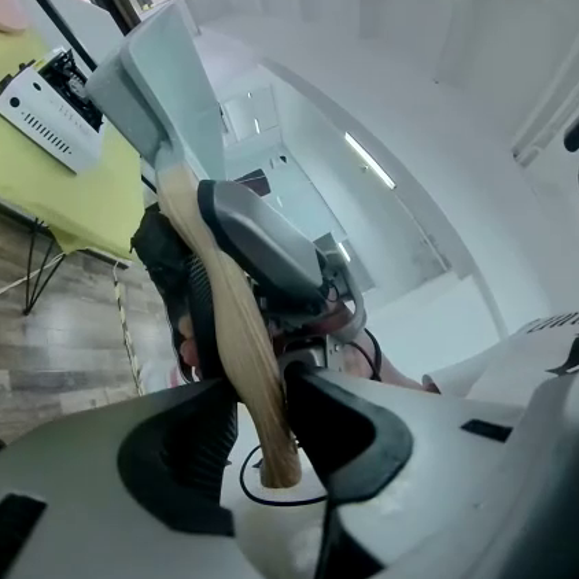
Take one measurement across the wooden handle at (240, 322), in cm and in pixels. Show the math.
Real size ≈ 2.1 cm
Endpoints: (215, 332), (260, 315)
Size in pixels = √((260 − 215)² + (332 − 315)²) = 48 px
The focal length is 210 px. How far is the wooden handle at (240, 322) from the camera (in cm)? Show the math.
Depth = focal length × real size ÷ size in pixels = 210 × 2.1 ÷ 48 = 9.2 cm
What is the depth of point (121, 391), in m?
1.070
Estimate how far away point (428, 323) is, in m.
2.301
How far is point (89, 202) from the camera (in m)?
0.425
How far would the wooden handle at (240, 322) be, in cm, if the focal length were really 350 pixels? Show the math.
Depth = focal length × real size ÷ size in pixels = 350 × 2.1 ÷ 48 = 15.3 cm
